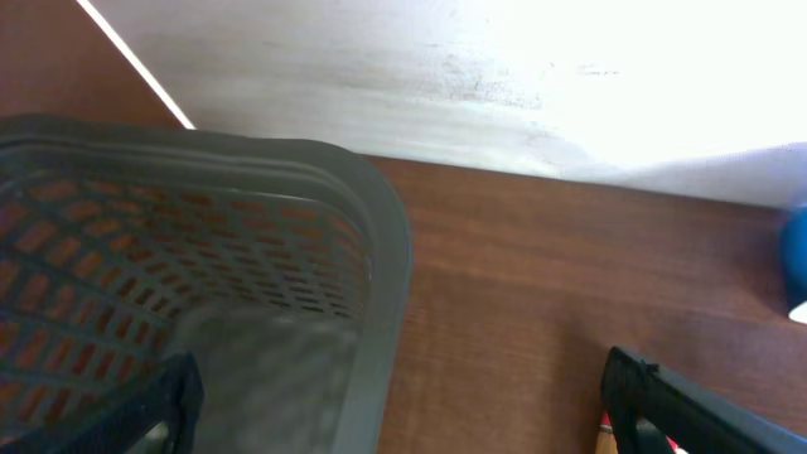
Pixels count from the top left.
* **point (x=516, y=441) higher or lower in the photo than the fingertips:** Lower.
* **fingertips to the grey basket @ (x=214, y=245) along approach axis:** 8.5 inches.
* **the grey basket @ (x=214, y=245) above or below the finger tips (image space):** Above.
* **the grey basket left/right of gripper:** Left.
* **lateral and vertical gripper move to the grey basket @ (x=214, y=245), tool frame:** Left 5.9 inches; down 3.3 inches.
